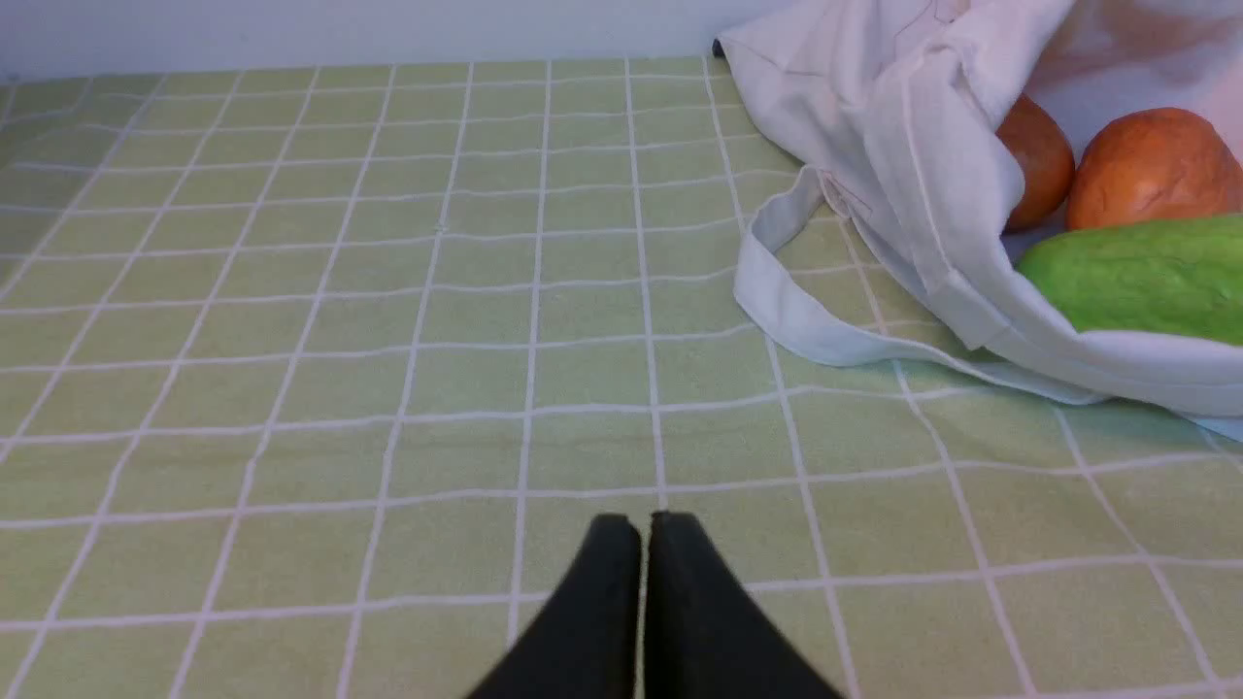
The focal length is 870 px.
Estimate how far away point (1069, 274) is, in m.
0.31
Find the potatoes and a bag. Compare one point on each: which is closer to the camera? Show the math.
Potatoes: pixel (1039, 160), depth ≈ 35.5 cm
Bag: pixel (873, 127), depth ≈ 31.1 cm
Compare the depths: 31.1 < 35.5
Answer: bag
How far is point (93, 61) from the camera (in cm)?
53.6
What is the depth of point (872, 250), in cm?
37.7
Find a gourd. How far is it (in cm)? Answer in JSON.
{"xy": [1137, 277], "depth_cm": 28.5}
